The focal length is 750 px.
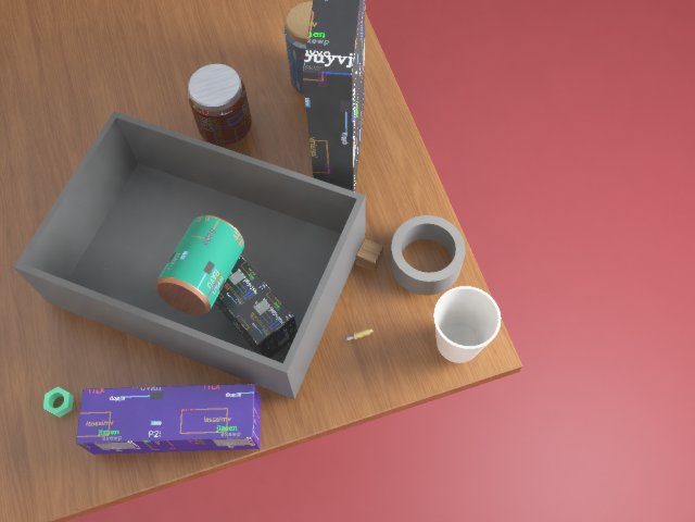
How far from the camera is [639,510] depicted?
180.5cm

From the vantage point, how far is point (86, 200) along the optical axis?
3.453ft

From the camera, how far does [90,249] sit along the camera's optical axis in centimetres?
109.7

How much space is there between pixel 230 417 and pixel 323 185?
1.056 feet

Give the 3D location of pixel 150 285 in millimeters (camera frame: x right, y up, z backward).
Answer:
(-281, -35, -1071)

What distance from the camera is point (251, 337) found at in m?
0.959

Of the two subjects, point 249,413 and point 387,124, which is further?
point 387,124

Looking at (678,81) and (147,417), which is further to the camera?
(678,81)

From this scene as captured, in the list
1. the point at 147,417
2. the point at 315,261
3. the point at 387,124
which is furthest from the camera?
the point at 387,124

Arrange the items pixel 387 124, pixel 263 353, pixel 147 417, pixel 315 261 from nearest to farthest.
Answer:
1. pixel 147 417
2. pixel 263 353
3. pixel 315 261
4. pixel 387 124

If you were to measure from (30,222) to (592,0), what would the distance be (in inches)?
80.71

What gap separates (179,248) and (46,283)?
0.186 metres

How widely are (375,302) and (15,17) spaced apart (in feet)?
2.652

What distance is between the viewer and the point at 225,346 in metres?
0.907

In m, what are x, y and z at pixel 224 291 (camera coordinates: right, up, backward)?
(-0.161, -0.040, -0.982)

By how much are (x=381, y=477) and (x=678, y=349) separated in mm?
850

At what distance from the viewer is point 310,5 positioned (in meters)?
1.115

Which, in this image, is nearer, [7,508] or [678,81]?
[7,508]

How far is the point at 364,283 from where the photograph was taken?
107.1cm

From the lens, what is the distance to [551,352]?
1978mm

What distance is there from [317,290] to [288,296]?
0.437 ft

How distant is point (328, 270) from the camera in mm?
948

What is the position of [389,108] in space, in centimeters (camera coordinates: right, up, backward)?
(6.7, 24.4, -120.1)
